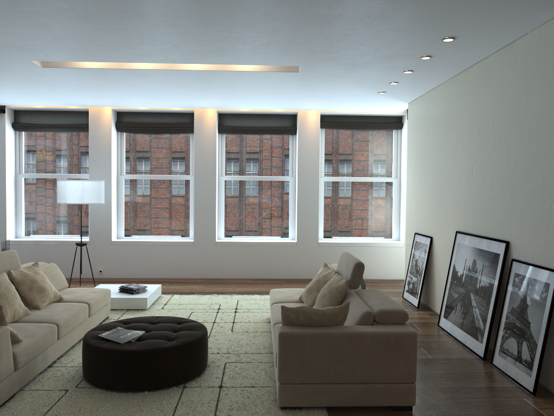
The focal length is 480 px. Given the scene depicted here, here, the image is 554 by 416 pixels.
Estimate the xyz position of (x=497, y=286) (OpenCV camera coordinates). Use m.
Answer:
(2.08, 0.74, 4.53)

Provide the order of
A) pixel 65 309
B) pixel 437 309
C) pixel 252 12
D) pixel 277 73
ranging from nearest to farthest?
pixel 252 12
pixel 65 309
pixel 277 73
pixel 437 309

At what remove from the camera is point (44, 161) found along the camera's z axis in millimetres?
8787

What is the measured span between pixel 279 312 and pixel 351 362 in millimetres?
1453

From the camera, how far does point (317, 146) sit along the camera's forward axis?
859 cm

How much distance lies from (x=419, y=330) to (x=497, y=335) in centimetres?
120

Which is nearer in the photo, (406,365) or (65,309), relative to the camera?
(406,365)

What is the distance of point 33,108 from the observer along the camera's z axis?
27.8ft

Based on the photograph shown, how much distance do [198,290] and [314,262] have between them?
86.8 inches

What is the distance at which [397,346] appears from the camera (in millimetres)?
3429

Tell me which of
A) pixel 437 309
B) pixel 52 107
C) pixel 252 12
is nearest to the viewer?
pixel 252 12

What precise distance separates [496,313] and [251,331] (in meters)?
2.54

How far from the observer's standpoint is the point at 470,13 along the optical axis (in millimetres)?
3773

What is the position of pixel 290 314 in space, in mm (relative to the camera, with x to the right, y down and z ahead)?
(97, 778, 3495)

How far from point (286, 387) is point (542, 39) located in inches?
137

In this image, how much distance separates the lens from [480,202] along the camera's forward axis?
5111mm

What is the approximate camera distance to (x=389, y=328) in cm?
351

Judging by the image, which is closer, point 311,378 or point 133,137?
point 311,378

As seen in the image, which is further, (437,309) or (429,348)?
(437,309)

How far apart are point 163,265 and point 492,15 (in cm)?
656

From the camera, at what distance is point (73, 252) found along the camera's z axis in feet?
27.9

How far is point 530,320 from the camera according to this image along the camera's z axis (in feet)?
13.1

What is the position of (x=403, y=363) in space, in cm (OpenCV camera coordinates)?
(91, 111, 344)
